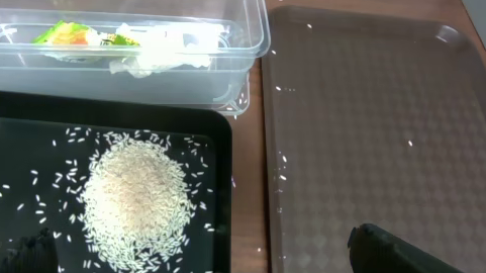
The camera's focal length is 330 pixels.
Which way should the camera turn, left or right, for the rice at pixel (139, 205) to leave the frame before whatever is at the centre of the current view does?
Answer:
right
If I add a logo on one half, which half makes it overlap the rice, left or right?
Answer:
left
